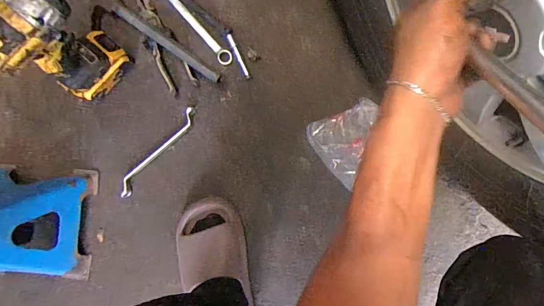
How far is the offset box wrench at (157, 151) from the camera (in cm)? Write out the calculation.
Edge pixels: (196, 109), (120, 194)
Real span across the view ≈ 21.4 cm
Apparent span = √((196 − 120)² + (194 − 109)²) = 114 px
Focal length ≈ 350 px
Depth = focal length × real span / apparent span = 350 × 21.4 / 114 = 65.7 cm
